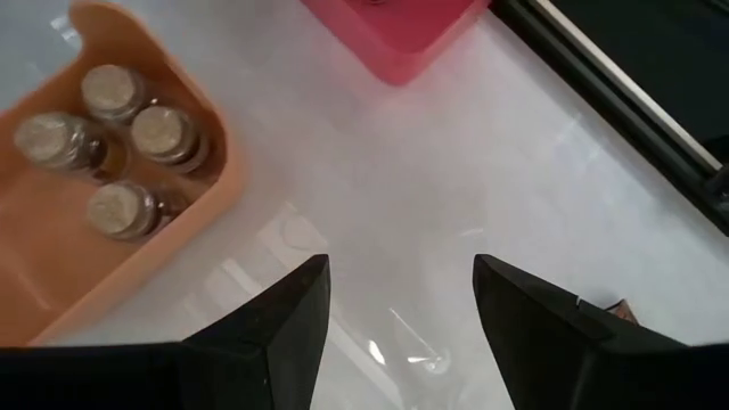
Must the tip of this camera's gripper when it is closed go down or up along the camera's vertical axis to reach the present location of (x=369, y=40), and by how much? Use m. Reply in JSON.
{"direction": "up", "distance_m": 0.130}

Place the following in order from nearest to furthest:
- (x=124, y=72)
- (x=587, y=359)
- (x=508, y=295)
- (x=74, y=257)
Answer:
(x=587, y=359)
(x=508, y=295)
(x=124, y=72)
(x=74, y=257)

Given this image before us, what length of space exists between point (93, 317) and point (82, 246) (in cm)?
5.6

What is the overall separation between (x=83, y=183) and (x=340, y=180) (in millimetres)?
197

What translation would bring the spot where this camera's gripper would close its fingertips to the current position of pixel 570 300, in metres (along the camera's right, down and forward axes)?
(0.030, 0.001, -0.034)

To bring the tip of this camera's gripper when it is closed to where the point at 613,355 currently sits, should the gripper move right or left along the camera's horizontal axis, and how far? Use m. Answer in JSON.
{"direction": "right", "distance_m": 0.025}

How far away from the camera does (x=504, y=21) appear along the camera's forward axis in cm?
31.7

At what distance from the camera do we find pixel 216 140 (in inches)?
10.79

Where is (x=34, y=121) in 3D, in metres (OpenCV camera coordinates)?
(-0.209, -0.052, 0.228)

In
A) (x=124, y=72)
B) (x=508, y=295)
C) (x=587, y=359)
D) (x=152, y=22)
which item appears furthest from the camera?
(x=152, y=22)

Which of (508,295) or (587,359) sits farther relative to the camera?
(508,295)

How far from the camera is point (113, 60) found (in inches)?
10.04

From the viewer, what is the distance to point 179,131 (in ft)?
0.760

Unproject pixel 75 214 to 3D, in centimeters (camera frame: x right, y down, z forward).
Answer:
(-22.6, 0.7, 27.9)

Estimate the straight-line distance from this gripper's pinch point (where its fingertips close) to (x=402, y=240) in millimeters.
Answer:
184

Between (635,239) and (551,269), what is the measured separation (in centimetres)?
7.5

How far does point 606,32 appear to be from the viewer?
31.8 centimetres

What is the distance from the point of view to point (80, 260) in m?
0.275

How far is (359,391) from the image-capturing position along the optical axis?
0.278m

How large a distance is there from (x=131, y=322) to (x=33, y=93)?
17.1 cm

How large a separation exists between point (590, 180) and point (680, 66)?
0.132 meters

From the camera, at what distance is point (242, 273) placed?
28.4cm

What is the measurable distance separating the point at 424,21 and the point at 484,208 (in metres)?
0.166

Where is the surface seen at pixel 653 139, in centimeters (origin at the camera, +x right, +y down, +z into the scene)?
(22.9, -5.3, 29.8)

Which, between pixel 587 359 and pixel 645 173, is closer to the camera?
pixel 587 359

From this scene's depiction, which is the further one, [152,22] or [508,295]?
[152,22]

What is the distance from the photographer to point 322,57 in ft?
1.011
